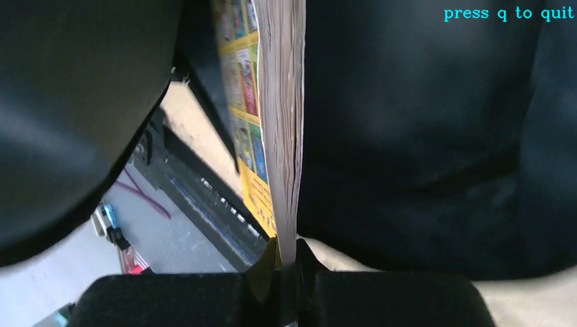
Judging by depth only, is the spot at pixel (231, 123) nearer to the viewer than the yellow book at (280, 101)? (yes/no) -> no
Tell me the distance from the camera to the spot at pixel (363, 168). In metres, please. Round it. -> about 0.21 m
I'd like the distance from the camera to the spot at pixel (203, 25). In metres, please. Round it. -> about 0.21 m
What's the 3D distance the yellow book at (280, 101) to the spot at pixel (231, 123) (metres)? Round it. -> about 0.13 m
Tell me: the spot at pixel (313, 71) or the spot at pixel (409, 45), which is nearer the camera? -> the spot at pixel (409, 45)
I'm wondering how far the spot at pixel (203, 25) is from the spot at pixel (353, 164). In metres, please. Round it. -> about 0.15 m
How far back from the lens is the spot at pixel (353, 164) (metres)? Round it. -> about 0.22 m
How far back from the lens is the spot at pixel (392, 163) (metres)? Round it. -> about 0.20 m
